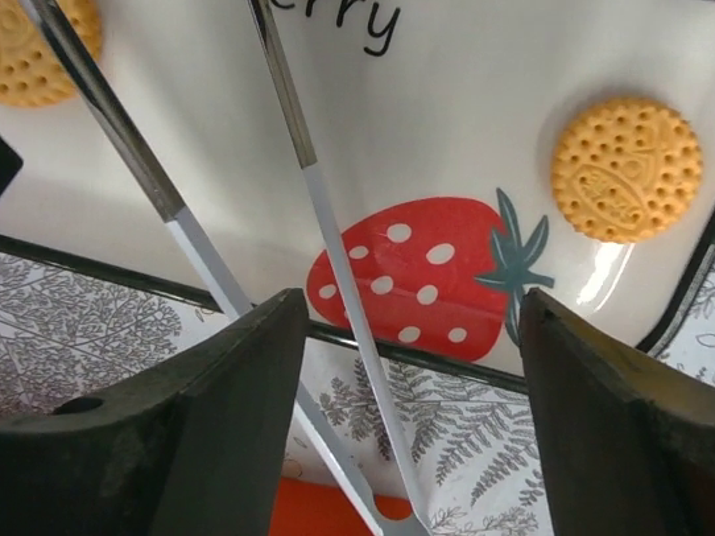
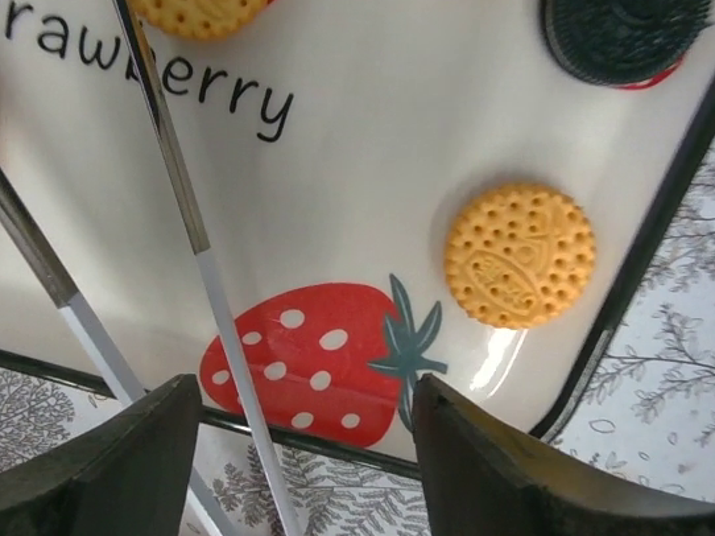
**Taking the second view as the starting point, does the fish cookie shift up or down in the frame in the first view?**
up

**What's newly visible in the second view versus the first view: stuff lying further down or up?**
up

